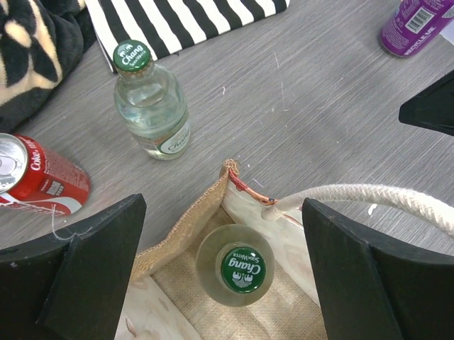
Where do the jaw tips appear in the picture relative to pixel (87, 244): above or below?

Above

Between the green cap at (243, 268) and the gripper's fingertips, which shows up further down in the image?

The green cap at (243, 268)

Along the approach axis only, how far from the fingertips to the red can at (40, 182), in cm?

6.2 cm

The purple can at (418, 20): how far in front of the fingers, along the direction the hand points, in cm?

28.7 cm

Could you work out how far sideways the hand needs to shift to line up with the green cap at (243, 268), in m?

0.012 m to the right

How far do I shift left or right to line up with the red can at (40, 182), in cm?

16.0 cm to the left

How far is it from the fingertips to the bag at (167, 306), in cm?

18.0 cm

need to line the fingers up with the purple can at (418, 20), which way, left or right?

Right

